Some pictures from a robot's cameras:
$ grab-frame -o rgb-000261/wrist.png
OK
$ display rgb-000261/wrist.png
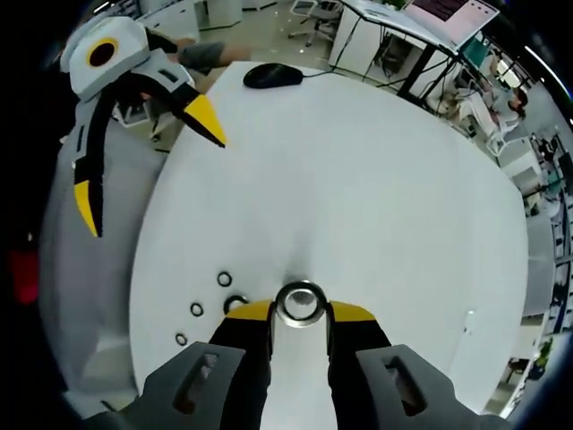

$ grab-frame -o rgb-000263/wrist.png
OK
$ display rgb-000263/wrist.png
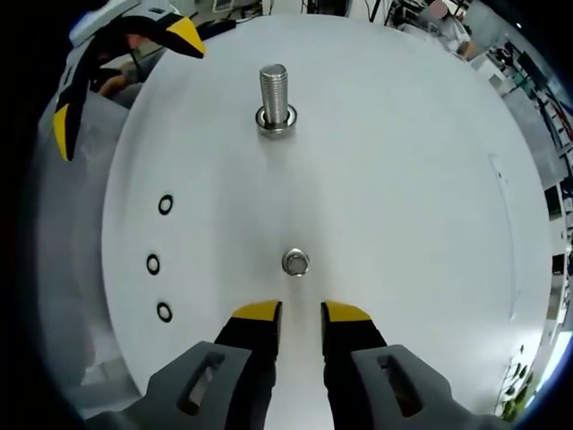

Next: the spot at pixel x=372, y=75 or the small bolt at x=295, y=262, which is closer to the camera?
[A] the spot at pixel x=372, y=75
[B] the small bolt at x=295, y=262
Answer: B
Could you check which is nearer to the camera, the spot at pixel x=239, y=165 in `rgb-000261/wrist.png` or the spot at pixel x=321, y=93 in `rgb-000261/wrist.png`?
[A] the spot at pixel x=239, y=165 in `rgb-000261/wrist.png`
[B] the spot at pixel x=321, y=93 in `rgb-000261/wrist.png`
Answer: A
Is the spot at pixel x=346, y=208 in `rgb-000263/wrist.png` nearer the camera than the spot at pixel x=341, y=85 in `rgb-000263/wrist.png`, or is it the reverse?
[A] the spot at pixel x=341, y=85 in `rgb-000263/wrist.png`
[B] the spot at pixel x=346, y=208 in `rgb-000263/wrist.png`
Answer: B
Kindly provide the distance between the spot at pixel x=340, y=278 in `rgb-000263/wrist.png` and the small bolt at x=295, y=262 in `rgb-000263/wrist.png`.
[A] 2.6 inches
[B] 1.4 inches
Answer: B
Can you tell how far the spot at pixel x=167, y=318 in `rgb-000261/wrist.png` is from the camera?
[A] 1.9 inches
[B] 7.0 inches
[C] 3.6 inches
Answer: B
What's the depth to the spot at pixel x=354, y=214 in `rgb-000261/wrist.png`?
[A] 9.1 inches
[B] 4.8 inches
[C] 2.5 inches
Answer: A
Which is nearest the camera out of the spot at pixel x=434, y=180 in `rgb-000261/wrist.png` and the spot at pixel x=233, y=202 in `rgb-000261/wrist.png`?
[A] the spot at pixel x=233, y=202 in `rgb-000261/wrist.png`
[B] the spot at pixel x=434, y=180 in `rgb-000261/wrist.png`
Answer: A
